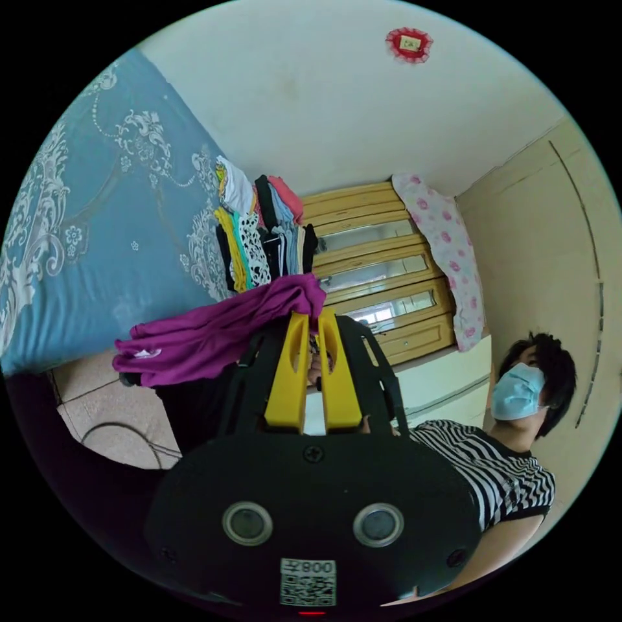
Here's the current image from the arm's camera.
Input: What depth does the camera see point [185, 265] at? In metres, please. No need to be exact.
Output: ~0.46 metres.
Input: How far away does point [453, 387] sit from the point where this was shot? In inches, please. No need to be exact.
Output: ~67 inches.
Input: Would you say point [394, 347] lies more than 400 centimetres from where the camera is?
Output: No.
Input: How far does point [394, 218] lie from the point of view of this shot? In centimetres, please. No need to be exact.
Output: ~165 centimetres.
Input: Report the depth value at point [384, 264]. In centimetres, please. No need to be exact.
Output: ~176 centimetres.
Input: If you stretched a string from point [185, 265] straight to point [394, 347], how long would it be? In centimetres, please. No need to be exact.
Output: ~190 centimetres.
